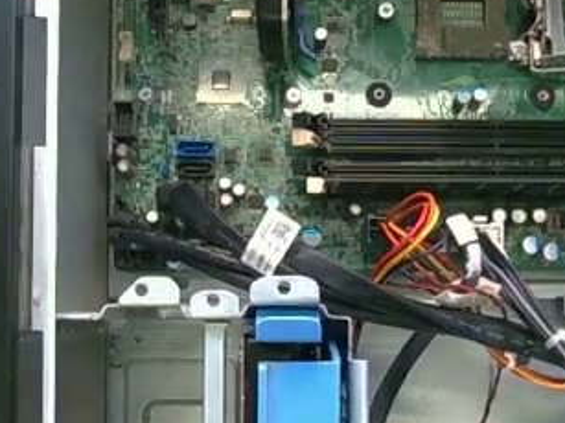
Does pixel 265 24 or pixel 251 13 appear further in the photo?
pixel 251 13

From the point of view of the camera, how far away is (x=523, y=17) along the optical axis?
1.125ft

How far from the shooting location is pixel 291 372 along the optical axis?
0.599 feet

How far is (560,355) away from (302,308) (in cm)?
12.7

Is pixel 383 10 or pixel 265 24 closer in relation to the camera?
pixel 265 24

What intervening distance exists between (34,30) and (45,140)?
27 mm

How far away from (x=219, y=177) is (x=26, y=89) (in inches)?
6.11

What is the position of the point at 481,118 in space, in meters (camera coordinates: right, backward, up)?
(0.088, -0.329, 0.041)

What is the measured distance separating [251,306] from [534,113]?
0.21 metres

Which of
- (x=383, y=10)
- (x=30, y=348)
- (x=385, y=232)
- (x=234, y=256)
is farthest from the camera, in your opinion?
(x=383, y=10)

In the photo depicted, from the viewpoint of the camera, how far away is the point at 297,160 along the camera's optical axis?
1.070 feet

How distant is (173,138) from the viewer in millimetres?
334

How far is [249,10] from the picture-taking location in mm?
341

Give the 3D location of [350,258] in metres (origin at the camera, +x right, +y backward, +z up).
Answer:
(0.031, -0.327, -0.021)

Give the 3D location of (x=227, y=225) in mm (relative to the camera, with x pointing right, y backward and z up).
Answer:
(-20, -264, -5)

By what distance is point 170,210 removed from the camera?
0.31 meters

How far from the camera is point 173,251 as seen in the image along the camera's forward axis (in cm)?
27.5

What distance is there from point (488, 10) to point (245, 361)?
8.99 inches

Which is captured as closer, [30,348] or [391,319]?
[30,348]

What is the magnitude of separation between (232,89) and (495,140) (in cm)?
12.0

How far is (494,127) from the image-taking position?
0.33m

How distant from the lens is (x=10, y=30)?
0.18 meters

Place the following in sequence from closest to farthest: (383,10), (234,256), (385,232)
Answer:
(234,256) → (385,232) → (383,10)
